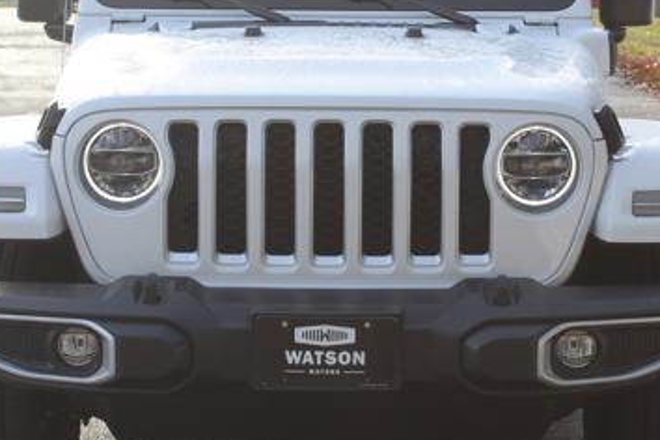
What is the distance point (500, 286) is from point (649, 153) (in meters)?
0.55

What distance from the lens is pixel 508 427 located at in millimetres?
4483

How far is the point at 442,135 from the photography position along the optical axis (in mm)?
4156

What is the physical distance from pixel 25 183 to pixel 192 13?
1.44 metres

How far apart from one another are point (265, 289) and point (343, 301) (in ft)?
0.63

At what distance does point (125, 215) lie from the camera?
421 cm

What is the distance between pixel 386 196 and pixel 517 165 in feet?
1.10

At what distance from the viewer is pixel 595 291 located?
4126 millimetres

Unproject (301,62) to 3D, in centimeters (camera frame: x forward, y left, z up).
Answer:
(454, 8, 42)

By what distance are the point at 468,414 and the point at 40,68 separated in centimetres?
1813

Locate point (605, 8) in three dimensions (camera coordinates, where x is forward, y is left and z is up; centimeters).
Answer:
(597, -96, 74)

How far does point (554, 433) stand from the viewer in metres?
5.99

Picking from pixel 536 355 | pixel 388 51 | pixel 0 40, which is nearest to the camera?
pixel 536 355

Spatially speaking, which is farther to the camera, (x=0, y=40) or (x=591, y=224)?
(x=0, y=40)

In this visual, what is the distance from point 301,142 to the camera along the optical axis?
4.15 m

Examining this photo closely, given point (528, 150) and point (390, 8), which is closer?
point (528, 150)

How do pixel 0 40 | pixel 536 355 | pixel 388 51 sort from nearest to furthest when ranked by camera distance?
pixel 536 355 → pixel 388 51 → pixel 0 40

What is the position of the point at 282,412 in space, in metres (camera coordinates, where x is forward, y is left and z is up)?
(4.40, 0.12, -0.49)

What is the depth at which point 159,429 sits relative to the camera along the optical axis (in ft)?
15.2

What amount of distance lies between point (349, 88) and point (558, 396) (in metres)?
0.91

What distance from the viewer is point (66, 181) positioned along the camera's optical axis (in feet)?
14.0

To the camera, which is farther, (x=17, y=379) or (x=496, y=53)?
(x=496, y=53)

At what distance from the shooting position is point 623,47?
91.8 ft
